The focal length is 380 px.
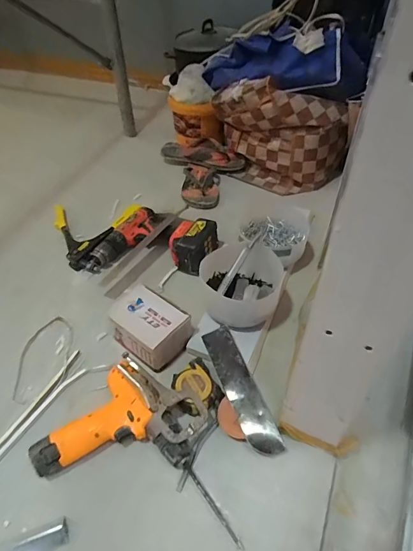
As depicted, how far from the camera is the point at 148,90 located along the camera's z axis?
1.618m

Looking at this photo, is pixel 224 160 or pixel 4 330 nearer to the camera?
pixel 4 330

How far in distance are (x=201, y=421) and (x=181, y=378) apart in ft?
0.251

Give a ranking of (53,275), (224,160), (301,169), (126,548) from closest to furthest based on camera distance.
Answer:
1. (126,548)
2. (53,275)
3. (301,169)
4. (224,160)

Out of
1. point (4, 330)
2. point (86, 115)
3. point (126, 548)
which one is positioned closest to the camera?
point (126, 548)

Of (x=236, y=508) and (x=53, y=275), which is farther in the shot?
(x=53, y=275)

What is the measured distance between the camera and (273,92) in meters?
0.890

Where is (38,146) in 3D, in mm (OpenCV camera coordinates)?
(-705, -542, 1580)

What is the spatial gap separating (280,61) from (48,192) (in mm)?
951

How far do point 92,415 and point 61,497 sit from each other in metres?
0.112

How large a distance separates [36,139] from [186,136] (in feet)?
2.503

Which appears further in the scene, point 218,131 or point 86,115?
point 86,115

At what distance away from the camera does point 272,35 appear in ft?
3.022

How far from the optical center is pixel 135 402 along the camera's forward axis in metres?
0.584

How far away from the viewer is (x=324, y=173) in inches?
40.03

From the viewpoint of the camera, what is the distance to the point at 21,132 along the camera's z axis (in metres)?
1.576

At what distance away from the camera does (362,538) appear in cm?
51.7

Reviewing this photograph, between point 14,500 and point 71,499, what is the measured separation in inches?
3.07

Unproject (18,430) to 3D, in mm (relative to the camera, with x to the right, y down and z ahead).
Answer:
(-295, 243, 589)

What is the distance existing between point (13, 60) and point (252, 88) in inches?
57.44

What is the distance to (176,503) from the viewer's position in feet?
1.775

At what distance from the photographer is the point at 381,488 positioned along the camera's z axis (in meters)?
0.558

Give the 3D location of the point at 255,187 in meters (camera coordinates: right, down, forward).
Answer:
(0.140, -0.250, 1.065)
